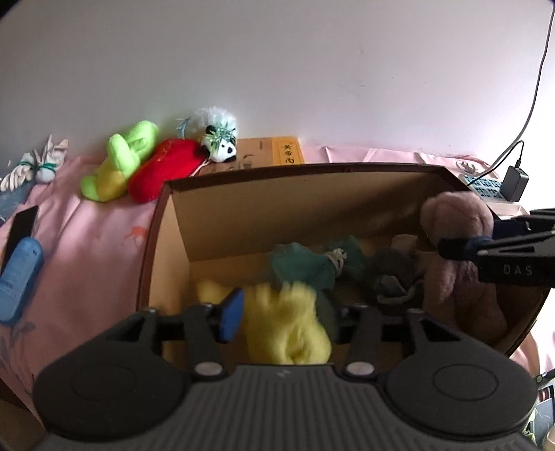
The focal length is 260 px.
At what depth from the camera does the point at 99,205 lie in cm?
36.4

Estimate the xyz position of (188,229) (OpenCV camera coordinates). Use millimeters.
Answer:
(-99, -2, 251)

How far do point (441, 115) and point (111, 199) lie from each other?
72.7 centimetres

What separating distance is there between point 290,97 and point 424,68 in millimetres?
307

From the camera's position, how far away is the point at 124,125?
1.461 ft

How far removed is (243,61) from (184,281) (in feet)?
1.31

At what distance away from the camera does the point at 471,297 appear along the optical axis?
7.01 inches

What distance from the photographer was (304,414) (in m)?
0.04

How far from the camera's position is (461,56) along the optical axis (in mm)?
386

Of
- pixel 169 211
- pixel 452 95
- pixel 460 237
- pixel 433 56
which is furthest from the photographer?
pixel 452 95

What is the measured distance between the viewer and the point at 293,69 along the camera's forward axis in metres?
0.42

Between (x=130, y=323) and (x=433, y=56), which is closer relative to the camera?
(x=130, y=323)

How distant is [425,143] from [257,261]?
1.714ft

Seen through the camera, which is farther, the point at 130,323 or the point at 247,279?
the point at 247,279

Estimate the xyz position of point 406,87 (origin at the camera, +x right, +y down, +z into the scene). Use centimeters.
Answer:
(25.9, -31.0, 45.2)

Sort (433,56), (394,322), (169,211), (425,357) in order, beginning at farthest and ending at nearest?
(433,56) → (169,211) → (394,322) → (425,357)

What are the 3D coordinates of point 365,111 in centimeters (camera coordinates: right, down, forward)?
(16.8, -25.4, 49.2)

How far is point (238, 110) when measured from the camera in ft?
1.54

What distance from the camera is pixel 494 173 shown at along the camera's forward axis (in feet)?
1.73

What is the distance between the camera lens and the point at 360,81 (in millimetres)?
445

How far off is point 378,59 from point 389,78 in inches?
1.89

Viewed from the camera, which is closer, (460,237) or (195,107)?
(460,237)

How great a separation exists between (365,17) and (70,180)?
680 mm
